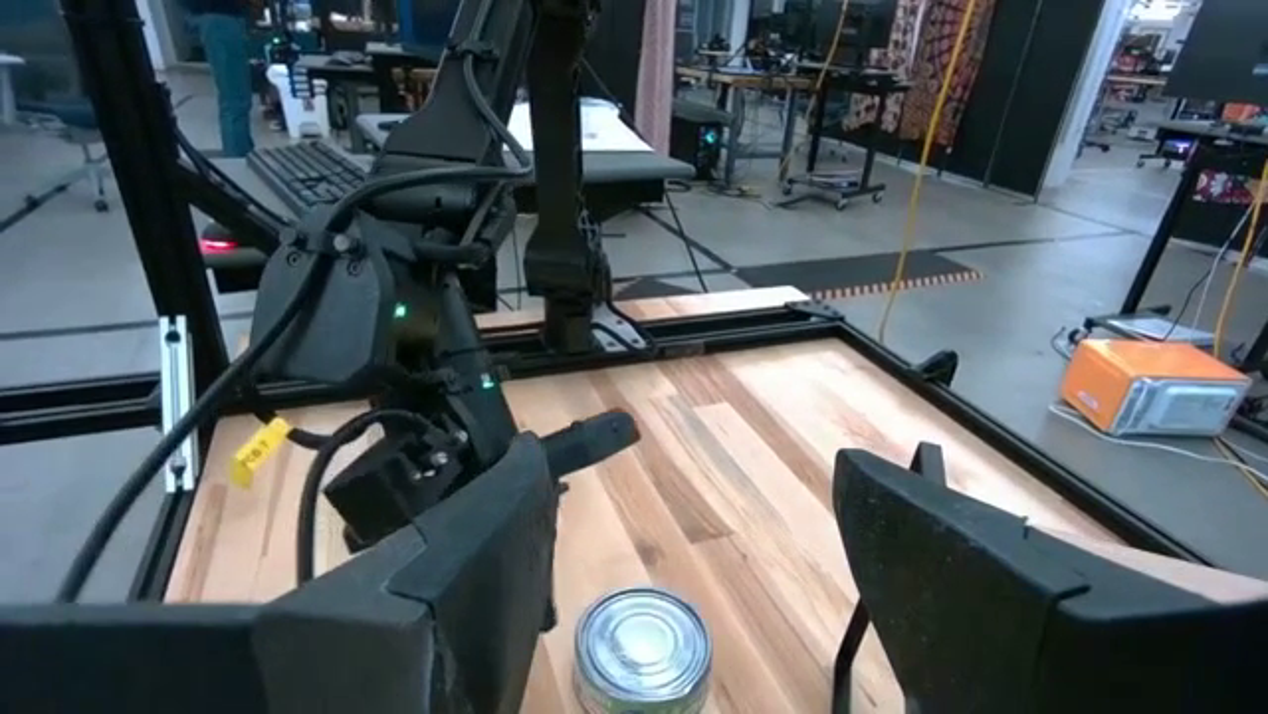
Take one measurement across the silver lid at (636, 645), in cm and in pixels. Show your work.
Real size ≈ 8.0 cm
Edge pixels: (577, 645), (710, 645)
Size in pixels = 710 − 577 = 133 px
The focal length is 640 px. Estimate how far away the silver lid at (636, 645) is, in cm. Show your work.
Depth = focal length × real size / size in pixels = 640 × 8.0 / 133 = 38.5 cm
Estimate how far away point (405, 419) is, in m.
0.307
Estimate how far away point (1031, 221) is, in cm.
496.1
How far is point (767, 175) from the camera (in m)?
5.439
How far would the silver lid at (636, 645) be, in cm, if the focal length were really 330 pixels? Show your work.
Depth = focal length × real size / size in pixels = 330 × 8.0 / 133 = 19.8 cm
